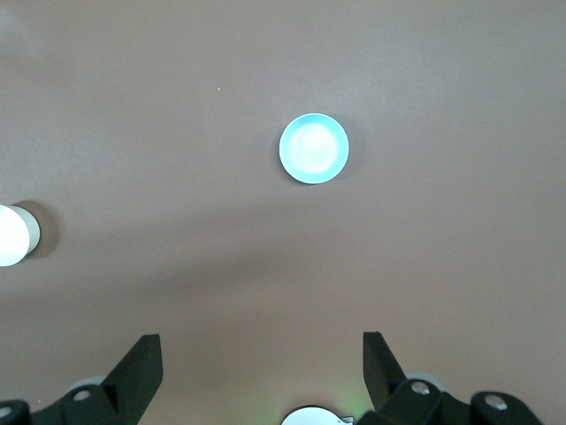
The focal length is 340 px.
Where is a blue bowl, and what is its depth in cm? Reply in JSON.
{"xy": [314, 149], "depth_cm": 62.5}
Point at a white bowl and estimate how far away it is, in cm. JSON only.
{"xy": [12, 235], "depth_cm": 62.7}
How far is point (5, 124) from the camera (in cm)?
64.5
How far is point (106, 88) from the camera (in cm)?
62.4
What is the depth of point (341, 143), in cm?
60.9
